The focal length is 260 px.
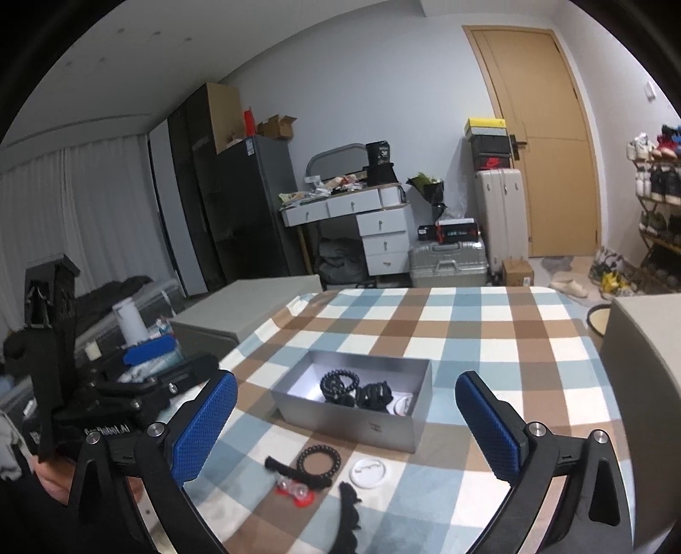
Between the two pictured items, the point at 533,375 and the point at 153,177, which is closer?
the point at 533,375

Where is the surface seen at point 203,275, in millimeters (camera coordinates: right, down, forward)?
(-1681, -246, 2730)

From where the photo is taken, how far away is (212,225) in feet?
7.764

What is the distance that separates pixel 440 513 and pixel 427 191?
1.925 m

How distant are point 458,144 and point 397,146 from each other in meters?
0.501

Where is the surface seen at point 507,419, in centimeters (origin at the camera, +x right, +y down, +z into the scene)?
(5.3, 4.1, 6.9)

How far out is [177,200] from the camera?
7.867 ft

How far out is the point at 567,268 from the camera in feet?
4.827

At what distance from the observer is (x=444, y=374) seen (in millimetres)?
355

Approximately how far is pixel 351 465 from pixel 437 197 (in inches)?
74.85

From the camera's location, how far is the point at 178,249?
2687mm

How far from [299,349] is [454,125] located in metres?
2.056

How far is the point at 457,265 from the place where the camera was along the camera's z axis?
1427 millimetres

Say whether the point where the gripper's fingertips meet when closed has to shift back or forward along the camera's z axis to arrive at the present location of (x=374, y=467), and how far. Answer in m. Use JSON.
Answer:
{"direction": "forward", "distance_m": 0.109}

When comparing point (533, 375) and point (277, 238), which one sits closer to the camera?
point (533, 375)

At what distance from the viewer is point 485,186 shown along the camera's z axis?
1346mm

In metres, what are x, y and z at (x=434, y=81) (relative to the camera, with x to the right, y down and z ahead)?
(0.697, -1.730, 1.502)

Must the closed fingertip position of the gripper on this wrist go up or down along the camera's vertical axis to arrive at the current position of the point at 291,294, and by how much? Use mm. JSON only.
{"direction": "up", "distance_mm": 40}

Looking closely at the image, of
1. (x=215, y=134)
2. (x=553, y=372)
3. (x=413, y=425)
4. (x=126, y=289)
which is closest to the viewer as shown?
(x=413, y=425)

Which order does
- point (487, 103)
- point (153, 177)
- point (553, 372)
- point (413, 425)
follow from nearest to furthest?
point (413, 425) → point (553, 372) → point (487, 103) → point (153, 177)

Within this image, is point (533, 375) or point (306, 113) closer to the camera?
point (533, 375)

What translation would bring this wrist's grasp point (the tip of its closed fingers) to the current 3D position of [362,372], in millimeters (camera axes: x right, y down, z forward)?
(20, 68, 223)

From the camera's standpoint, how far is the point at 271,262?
2.201 metres

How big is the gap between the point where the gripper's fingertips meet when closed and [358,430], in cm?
17.6

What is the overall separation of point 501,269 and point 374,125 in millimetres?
1516

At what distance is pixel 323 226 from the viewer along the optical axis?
235.9cm

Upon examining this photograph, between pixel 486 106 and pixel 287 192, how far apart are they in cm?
188.1
